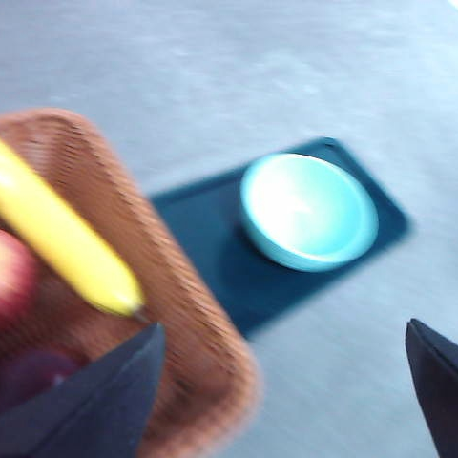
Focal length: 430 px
To face the wicker basket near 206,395 head-on, the hand should translate 5.5 cm to the left and 13.5 cm down.
The lateral shift required before the jaws line up with the red-yellow apple near 7,266 is 17.0 cm to the left.
Moving straight along its axis, the tool tip reaches the level of the wicker basket after 12.9 cm.
Along where the gripper points, the separation between its tips and the yellow banana is 18.9 cm.
